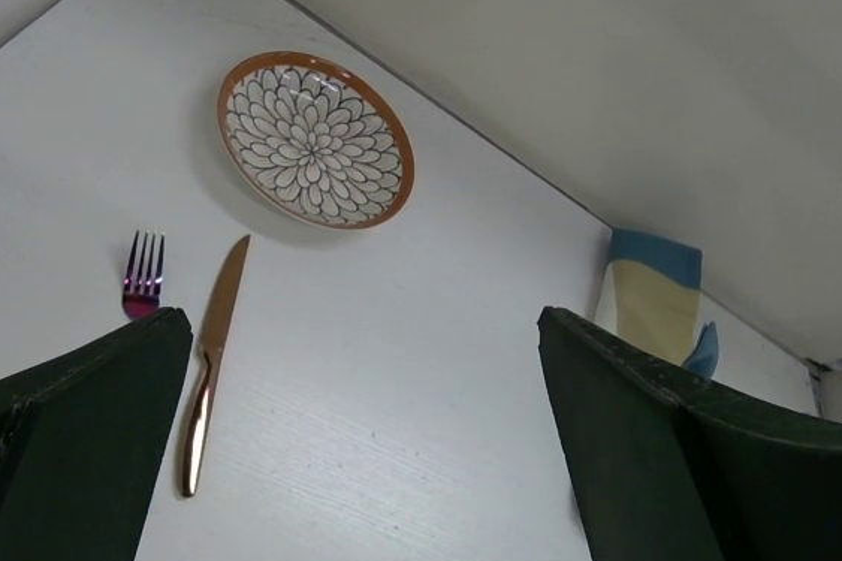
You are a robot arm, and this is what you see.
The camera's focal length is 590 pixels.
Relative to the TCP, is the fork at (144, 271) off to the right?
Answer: No
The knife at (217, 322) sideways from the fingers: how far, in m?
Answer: 0.126 m left, approximately.
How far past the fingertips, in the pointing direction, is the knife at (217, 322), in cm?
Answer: 16.9 cm or so.
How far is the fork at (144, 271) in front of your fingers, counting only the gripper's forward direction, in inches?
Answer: I'd say 7.5 in.
